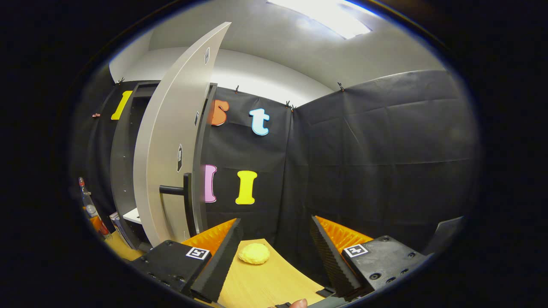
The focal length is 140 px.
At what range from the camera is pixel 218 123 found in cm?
95.8

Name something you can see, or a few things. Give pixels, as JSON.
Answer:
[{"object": "door", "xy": [171, 149]}, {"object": "bottle", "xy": [87, 209]}, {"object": "wooden table", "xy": [265, 282]}]

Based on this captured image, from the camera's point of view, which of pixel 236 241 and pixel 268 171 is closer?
pixel 236 241

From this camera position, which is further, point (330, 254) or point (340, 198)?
point (340, 198)

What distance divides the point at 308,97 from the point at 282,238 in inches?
73.21

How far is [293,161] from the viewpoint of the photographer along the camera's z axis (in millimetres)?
1146

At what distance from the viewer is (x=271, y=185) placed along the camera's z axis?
3.817ft

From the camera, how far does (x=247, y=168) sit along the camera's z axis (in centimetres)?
107.2

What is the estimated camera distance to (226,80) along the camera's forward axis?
106.6 cm

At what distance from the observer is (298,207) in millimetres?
1002

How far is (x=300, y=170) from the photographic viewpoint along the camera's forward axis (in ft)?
3.467

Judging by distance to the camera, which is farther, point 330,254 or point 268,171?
point 268,171

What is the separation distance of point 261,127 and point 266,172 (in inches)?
17.47

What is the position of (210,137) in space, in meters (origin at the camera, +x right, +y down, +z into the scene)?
(-0.477, -0.170, 0.936)

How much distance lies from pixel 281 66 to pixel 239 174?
5.354ft

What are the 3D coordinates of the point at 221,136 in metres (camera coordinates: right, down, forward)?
(-0.408, -0.181, 0.976)

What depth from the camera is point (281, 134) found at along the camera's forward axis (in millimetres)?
1257

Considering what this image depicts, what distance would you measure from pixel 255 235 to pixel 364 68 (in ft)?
8.225
